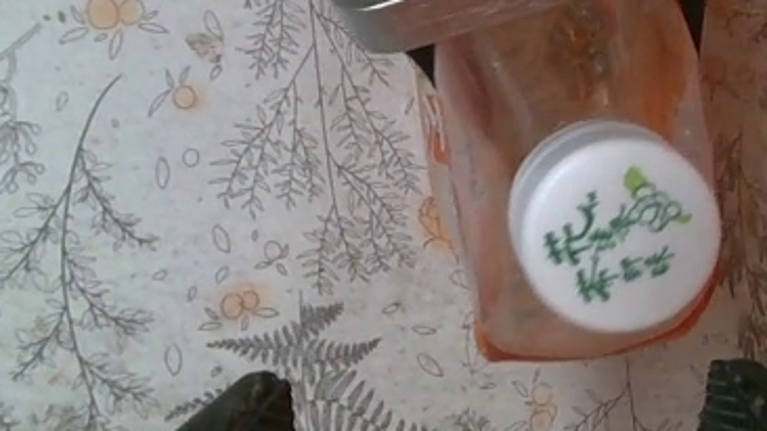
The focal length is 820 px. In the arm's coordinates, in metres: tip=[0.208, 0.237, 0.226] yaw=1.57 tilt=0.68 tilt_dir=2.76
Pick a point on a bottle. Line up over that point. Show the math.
Bottle: pixel (568, 143)
Where the gripper would land: (331, 303)
Error right in the picture: about 0.015 m
Error up in the picture: about 0.033 m
Picture right, in the arm's axes = (cos(yaw), sin(yaw)) = (cos(1.57), sin(1.57)) = (0.001, 1.000)
Picture up, in the arm's axes = (-sin(yaw), cos(yaw)) = (-1.000, 0.001)
Move = error right * picture right + error up * picture up = 0.015 * (0.001, 1.000) + 0.033 * (-1.000, 0.001) = (-0.033, 0.015) m
New position = tip + move = (0.208, 0.237) + (-0.033, 0.015) = (0.175, 0.252) m
Distance to move = sqrt((-0.033)^2 + 0.015^2) = 0.036 m
Lined up already (within 0.02 m)? 0.036 >= 0.02, so no
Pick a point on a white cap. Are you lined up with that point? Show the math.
White cap: pixel (615, 216)
Where the gripper would land: (331, 303)
Error right in the picture: about 0.021 m
Error up in the picture: about 0.022 m
Picture right, in the arm's axes = (cos(yaw), sin(yaw)) = (cos(1.57), sin(1.57)) = (0.001, 1.000)
Picture up, in the arm's axes = (-sin(yaw), cos(yaw)) = (-1.000, 0.001)
Move = error right * picture right + error up * picture up = 0.021 * (0.001, 1.000) + 0.022 * (-1.000, 0.001) = (-0.022, 0.021) m
New position = tip + move = (0.208, 0.237) + (-0.022, 0.021) = (0.186, 0.258) m
Distance to move = sqrt((-0.022)^2 + 0.021^2) = 0.030 m
Lined up (within 0.02 m)? 0.030 >= 0.02, so no
